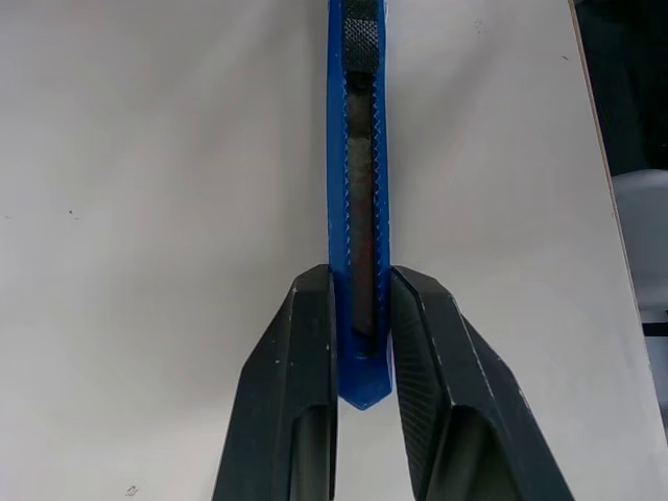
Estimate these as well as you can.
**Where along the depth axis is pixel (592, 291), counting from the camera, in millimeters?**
Around 113 mm

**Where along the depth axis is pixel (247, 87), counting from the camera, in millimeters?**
Around 108 mm

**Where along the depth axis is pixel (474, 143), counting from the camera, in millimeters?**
Around 114 mm

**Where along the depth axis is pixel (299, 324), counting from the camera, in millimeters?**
Around 71 mm

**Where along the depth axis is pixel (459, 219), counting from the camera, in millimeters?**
Around 110 mm

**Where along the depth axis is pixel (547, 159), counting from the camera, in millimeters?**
Around 115 mm

